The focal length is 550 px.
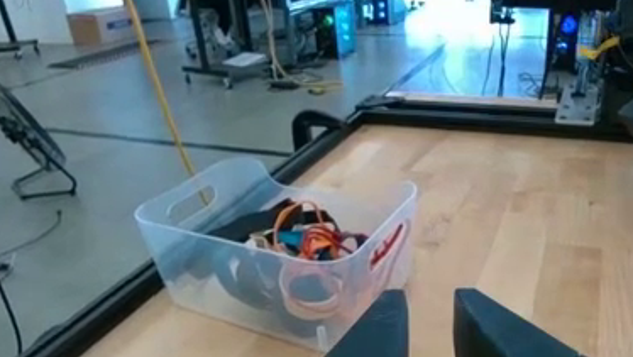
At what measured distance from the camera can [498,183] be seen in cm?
60.0

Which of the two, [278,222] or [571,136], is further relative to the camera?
[571,136]

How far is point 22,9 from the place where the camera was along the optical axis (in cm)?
581.4

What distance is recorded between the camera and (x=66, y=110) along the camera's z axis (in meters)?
4.311

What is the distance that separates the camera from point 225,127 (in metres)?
3.643

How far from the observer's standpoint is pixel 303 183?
66.0 cm

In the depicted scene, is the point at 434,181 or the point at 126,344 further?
the point at 434,181

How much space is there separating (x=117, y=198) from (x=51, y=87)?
276.8 cm

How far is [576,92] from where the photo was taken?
771mm

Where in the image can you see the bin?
(280, 246)

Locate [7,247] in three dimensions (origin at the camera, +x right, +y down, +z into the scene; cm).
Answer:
(-127.9, 29.4, 240.6)

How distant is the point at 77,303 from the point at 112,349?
1.709 m

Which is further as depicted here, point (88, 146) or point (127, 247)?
point (88, 146)

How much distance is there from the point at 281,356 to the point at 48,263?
2.137 metres

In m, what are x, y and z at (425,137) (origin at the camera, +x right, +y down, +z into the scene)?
(0.153, -0.056, 0.757)

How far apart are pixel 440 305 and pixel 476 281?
0.144ft

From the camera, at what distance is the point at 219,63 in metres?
4.813

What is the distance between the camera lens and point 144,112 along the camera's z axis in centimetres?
411.5
